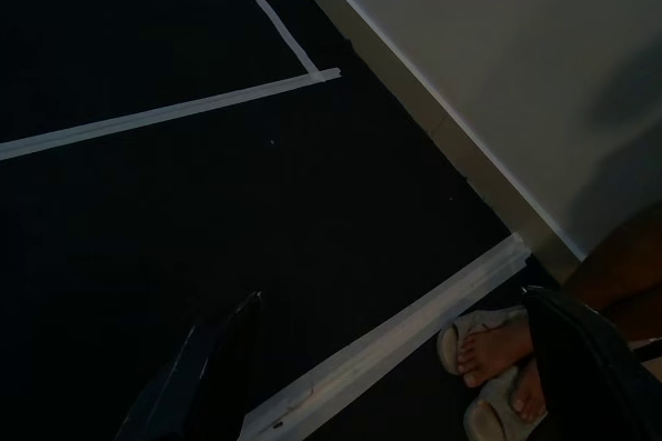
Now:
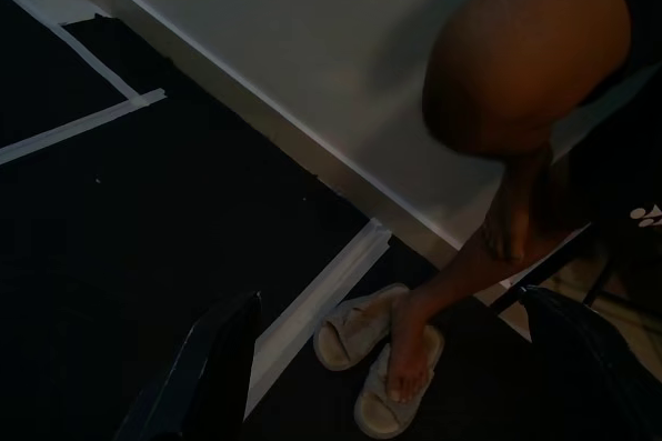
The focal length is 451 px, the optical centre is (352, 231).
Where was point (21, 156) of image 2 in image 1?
[217, 107]
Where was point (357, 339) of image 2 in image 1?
[477, 350]
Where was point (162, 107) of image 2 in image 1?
[336, 85]
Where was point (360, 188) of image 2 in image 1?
[509, 200]
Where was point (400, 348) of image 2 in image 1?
[523, 369]
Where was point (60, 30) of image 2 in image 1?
[264, 3]
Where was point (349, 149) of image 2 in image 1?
[508, 158]
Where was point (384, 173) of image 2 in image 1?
[541, 190]
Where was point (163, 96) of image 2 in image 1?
[339, 75]
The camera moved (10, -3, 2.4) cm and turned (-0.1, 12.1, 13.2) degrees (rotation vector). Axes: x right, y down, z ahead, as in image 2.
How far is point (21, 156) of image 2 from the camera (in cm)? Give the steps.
In image 1: (217, 107)
Lens distortion: small
Without the rotation = (217, 107) rotated by (0.1, -12.1, -13.2) degrees = (76, 143)
Shift in x = 76 − 21 = 55 px
Pixels from centre = 76 − 352 = -276 px
Depth = (focal length × move right − pixels from centre × move ahead) / shift = (451 × 10 − (-276) × 2.4) / 55 = (4510 − (-662.4)) / 55 = 5172.4 / 55 = 94.0 cm
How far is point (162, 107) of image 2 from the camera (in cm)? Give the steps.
In image 1: (336, 85)
Lens distortion: small
Without the rotation = (336, 85) rotated by (0.1, -12.1, -13.2) degrees = (204, 98)
Shift in x = 204 − 162 = 42 px
Pixels from centre = 204 − 352 = -148 px
Depth = (focal length × move right − pixels from centre × move ahead) / shift = (451 × 10 − (-148) × 2.4) / 42 = (4510 − (-355.2)) / 42 = 4865.2 / 42 = 115.8 cm
